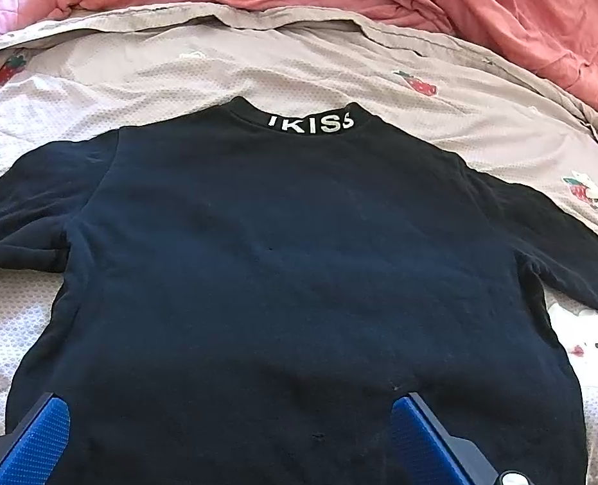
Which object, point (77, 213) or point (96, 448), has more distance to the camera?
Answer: point (77, 213)
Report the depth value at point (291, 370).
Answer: 23 cm
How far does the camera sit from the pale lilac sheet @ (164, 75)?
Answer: 43 cm
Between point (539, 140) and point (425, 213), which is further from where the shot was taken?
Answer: point (539, 140)
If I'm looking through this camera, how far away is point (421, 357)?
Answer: 25 cm
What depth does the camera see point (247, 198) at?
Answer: 32 cm
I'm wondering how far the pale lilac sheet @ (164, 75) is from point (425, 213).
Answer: 34 cm
